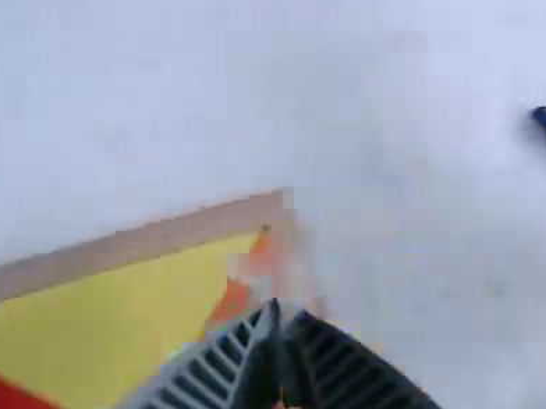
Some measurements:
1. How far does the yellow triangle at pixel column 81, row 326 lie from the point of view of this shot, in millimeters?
The camera is 178 millimeters from the yellow triangle at pixel column 81, row 326.
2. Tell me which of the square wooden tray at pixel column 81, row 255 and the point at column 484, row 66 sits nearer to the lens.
That's the square wooden tray at pixel column 81, row 255.
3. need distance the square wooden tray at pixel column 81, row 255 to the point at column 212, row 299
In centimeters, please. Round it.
Somewhere around 4 centimeters.
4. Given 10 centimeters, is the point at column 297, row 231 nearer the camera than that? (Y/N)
N
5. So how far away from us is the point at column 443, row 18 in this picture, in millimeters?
227 millimeters, roughly.
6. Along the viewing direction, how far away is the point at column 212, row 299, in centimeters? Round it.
About 18 centimeters.
